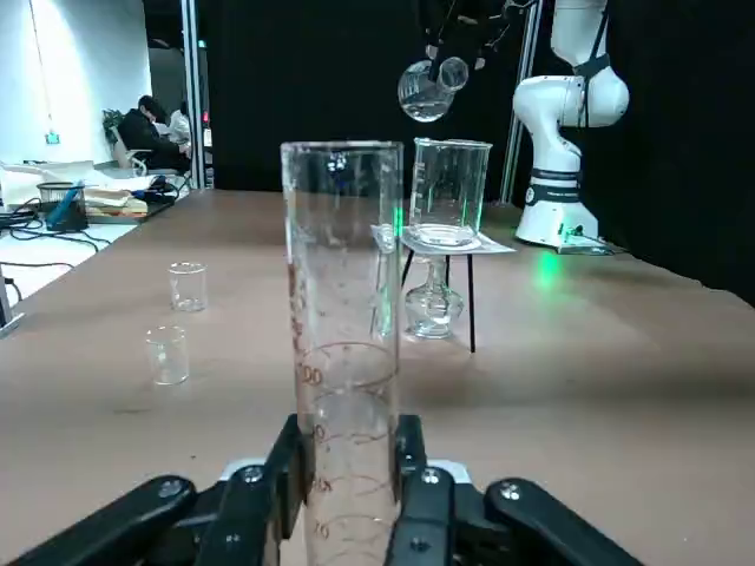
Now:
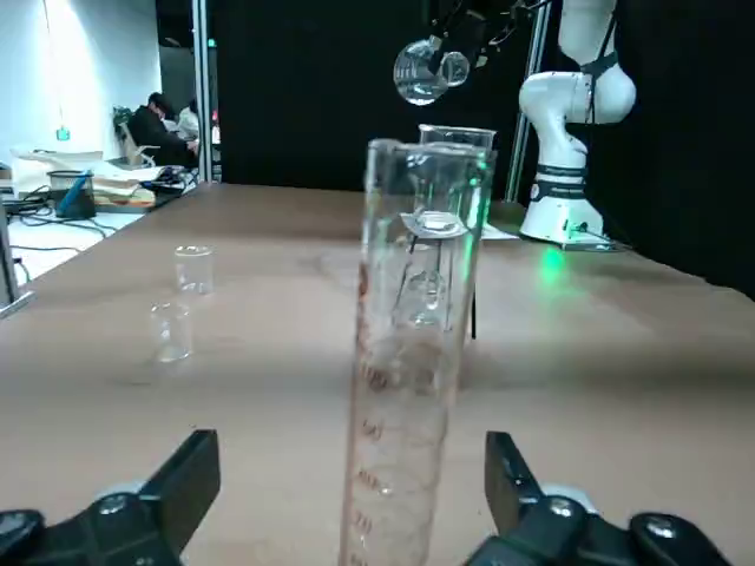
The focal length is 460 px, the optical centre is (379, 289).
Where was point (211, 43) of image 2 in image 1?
[201, 44]
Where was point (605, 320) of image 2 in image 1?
[604, 328]
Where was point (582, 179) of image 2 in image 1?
[576, 183]
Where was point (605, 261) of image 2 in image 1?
[601, 264]
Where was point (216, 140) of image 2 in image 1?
[208, 143]
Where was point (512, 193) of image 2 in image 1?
[506, 195]
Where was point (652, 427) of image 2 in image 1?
[655, 443]
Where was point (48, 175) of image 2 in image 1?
[39, 187]
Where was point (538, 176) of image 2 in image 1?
[533, 180]
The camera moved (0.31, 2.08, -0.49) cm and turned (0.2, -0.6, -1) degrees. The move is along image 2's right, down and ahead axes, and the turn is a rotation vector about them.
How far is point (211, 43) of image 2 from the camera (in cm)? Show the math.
In image 1: (201, 44)
Lens distortion: small
Without the rotation = (201, 44) rotated by (-0.2, 0.6, 1) degrees = (211, 44)
Disparity in y = 44 - 43 = 1 px, too small to triangulate
Estimated depth: about 147.6 cm
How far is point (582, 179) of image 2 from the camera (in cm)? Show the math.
In image 1: (576, 183)
Lens distortion: small
Without the rotation = (576, 183) rotated by (-0.2, 0.6, 1) degrees = (583, 188)
Disparity in y = 188 - 179 = 9 px, too small to triangulate
Estimated depth: about 109.7 cm
